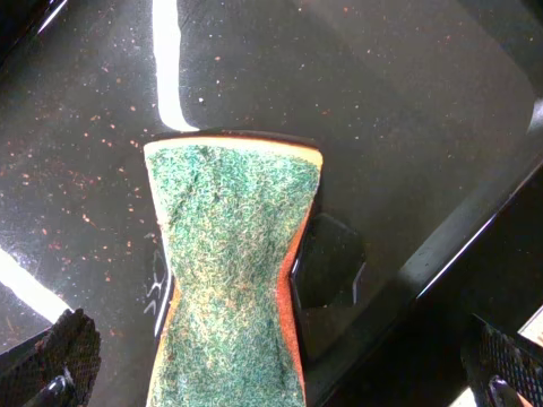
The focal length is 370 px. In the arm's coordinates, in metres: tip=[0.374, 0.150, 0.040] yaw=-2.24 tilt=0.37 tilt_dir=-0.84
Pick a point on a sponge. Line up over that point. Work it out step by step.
Sponge: at (213, 354)
Spot straight below the gripper: (271, 296)
Offset right in the image: about -0.019 m
Offset up in the image: about -0.018 m
Image right, in the arm's axes = (cos(yaw), sin(yaw)) = (cos(-2.24), sin(-2.24)) = (-0.620, -0.784)
Image up, in the arm's axes = (-sin(yaw), cos(yaw)) = (0.784, -0.620)
Move = offset right * image right + offset up * image up = -0.019 * (-0.620, -0.784) + (-0.018) * (0.784, -0.620) = (-0.002, 0.026) m
Goal = tip + move = (0.374, 0.150) + (-0.002, 0.026) = (0.372, 0.176) m
Length of the move = sqrt((-0.002)^2 + 0.026^2) = 0.026 m
Already lined up (within 0.02 m)? 0.026 >= 0.02, so no
